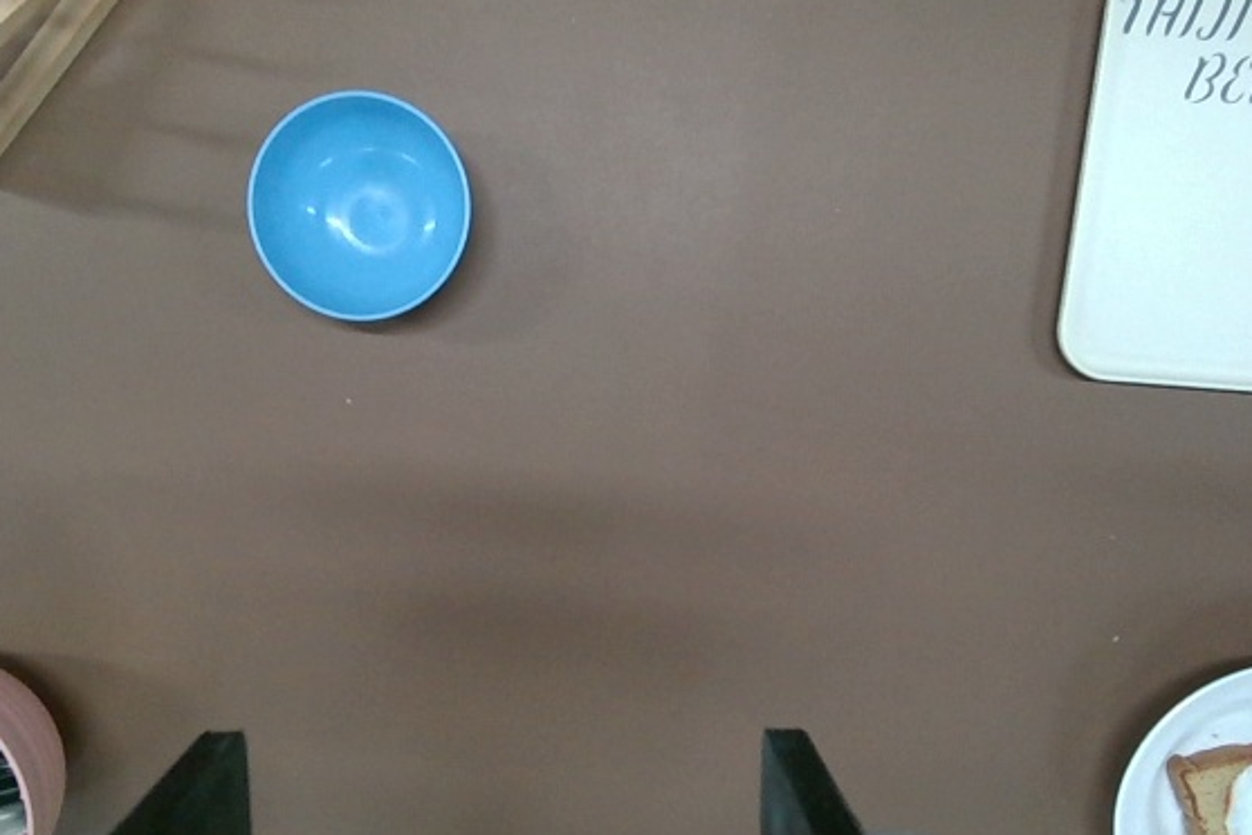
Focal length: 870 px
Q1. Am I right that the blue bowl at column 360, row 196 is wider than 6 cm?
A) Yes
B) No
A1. A)

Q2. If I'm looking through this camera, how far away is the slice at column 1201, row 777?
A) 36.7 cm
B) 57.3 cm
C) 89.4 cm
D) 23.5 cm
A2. B)

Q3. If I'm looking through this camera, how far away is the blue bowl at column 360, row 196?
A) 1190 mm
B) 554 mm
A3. B)

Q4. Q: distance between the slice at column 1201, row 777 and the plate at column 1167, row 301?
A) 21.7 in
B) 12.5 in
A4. B)

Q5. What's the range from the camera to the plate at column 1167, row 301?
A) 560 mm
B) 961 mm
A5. A)

